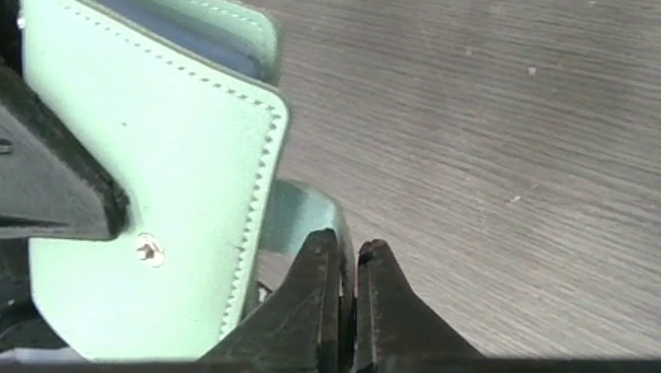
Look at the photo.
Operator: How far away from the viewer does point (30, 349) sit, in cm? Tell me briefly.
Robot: The estimated depth of point (30, 349) from the camera is 43.0 cm.
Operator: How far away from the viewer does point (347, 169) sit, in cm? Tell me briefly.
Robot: The estimated depth of point (347, 169) from the camera is 36.1 cm.
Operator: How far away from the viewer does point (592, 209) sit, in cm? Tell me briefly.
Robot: The estimated depth of point (592, 209) from the camera is 25.9 cm.
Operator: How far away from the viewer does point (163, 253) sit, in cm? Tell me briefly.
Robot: The estimated depth of point (163, 253) from the camera is 15.7 cm.
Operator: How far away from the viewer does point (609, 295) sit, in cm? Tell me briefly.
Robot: The estimated depth of point (609, 295) from the camera is 25.8 cm.
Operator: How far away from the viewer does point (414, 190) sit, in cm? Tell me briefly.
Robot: The estimated depth of point (414, 190) from the camera is 32.7 cm.
